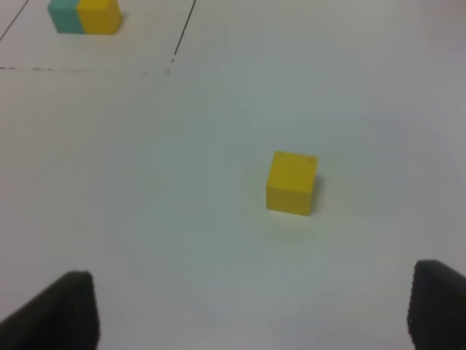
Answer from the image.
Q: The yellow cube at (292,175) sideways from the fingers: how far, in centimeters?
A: My estimate is 5.7 cm to the right.
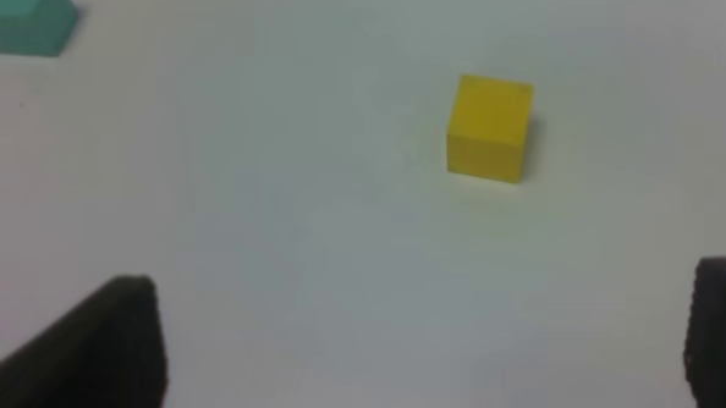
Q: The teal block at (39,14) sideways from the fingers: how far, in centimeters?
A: My estimate is 21.1 cm to the left.
